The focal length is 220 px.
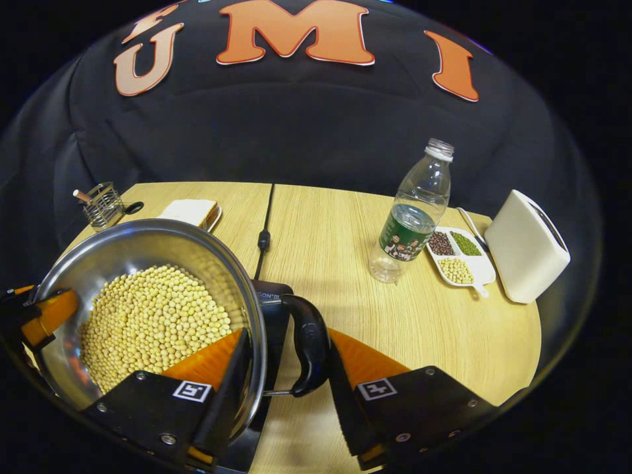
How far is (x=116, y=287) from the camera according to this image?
159mm

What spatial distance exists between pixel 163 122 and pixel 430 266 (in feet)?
2.440

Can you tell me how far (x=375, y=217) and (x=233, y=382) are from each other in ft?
1.425

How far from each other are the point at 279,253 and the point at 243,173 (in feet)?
1.086

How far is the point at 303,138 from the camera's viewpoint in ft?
1.536

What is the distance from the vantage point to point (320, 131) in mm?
460

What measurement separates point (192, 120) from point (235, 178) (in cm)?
23.1

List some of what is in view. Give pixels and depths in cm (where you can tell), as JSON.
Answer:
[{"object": "black induction cooktop", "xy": [274, 312]}, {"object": "white box", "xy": [527, 247]}, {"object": "water bottle", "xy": [412, 217]}, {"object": "black cable", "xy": [264, 230]}, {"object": "pot", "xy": [142, 247], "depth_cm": 17.3}]

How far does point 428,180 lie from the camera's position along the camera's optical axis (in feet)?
0.667

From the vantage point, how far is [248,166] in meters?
0.517

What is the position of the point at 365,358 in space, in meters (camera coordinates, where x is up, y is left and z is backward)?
(-0.073, -0.030, -0.094)

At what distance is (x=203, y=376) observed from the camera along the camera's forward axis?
67mm

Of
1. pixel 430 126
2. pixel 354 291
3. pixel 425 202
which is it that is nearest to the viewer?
pixel 425 202

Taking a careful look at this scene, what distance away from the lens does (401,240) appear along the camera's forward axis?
253 mm

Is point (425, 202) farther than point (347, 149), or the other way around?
point (347, 149)

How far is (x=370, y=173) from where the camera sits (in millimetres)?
551

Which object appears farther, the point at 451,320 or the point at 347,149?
the point at 347,149

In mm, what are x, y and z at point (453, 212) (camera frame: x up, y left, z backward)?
(84, -414, -529)
